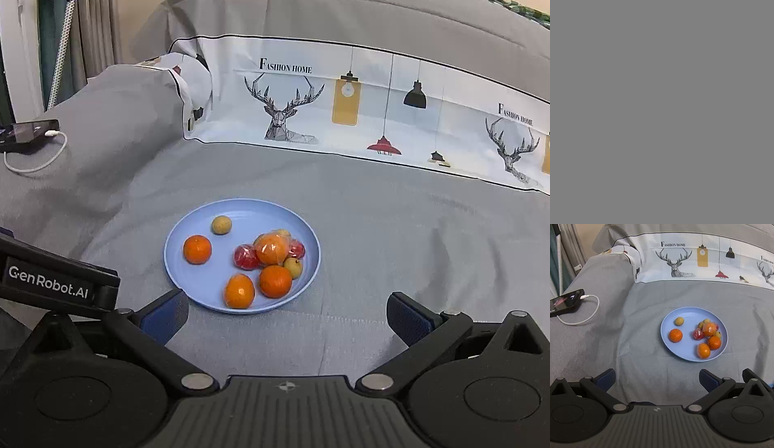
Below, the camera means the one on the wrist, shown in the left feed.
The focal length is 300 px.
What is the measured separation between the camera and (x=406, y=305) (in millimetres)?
111

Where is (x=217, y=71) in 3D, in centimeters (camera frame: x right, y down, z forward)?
(-14.4, -37.0, 67.6)

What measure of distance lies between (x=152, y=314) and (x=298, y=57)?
702mm

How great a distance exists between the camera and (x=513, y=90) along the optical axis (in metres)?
0.549

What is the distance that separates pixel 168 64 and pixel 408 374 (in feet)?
2.449

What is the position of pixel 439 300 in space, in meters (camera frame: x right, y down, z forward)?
(0.207, 0.098, 0.341)

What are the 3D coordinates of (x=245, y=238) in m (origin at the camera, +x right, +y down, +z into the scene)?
(-0.040, 0.019, 0.421)

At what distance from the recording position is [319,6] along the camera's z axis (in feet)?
1.918

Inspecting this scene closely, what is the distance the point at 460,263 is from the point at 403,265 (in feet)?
0.329

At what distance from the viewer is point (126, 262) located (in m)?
0.374

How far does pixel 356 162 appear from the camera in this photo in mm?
609

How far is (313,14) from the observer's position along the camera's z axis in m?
0.595

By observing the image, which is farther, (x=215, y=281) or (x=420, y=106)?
(x=420, y=106)

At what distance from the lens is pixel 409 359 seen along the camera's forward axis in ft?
0.209

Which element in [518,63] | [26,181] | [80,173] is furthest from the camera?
[518,63]

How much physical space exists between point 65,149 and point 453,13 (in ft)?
2.748

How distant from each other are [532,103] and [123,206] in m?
0.968

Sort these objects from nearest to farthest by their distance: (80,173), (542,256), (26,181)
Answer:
(26,181) < (80,173) < (542,256)

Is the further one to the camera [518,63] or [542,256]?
[518,63]

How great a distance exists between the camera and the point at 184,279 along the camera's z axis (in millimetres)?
359

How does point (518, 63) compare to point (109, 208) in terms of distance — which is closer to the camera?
point (109, 208)

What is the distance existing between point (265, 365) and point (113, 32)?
1156 millimetres

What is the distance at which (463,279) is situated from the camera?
14.44 inches
